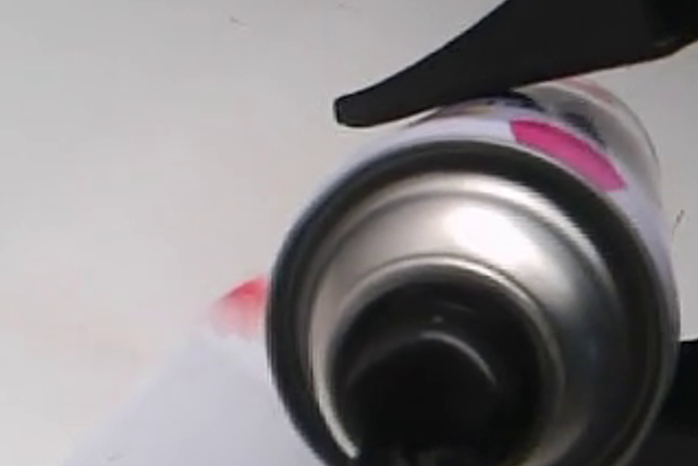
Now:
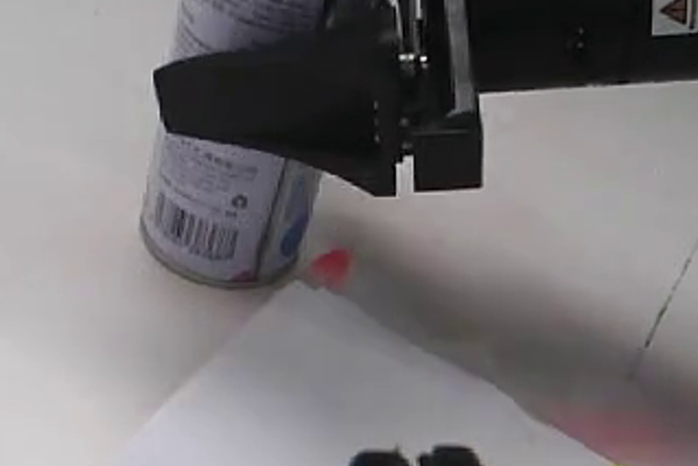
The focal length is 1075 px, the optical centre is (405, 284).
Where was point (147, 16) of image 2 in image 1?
out of view
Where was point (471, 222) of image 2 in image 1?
hidden
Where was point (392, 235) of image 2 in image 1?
hidden
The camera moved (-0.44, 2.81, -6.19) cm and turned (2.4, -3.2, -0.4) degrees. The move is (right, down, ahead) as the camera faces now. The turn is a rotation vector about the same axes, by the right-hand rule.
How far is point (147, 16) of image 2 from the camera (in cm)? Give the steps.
Same point in image 1: out of view, so can't triangulate
Depth ≈ 53.0 cm
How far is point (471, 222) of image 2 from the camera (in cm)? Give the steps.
Same point in image 1: hidden, so can't triangulate
Depth ≈ 47.7 cm
